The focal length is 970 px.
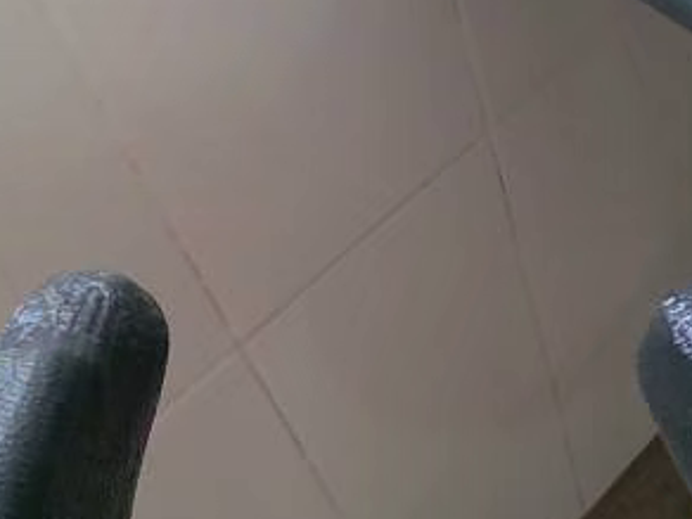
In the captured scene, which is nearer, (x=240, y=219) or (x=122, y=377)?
(x=122, y=377)

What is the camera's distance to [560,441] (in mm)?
813

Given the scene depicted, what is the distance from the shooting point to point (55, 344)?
80 mm

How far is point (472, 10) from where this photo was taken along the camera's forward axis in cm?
51.7

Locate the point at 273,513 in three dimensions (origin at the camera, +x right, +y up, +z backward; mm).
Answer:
(-43, -152, -589)

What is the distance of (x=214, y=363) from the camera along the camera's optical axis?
0.50 metres

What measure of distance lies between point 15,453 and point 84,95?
34.1 centimetres

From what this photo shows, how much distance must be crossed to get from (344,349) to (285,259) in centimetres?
8.7

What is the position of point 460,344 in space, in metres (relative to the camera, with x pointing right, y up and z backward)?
(0.077, -0.057, -0.651)

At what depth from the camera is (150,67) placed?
405 millimetres

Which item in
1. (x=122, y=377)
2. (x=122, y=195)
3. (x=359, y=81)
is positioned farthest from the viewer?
(x=359, y=81)

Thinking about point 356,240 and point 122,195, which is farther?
point 356,240

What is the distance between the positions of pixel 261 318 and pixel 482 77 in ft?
0.61

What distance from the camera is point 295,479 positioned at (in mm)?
589

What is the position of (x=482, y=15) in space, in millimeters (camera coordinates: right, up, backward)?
(75, 134, -523)

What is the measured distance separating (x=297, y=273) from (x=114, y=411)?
1.411ft

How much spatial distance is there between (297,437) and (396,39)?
239 mm

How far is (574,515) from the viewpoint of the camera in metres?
0.88

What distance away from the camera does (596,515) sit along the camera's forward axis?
0.88 meters

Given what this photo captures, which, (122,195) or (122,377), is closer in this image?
(122,377)

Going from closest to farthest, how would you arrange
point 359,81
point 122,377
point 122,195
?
1. point 122,377
2. point 122,195
3. point 359,81

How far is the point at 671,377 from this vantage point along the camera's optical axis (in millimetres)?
96

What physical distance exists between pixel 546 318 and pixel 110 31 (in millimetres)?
434
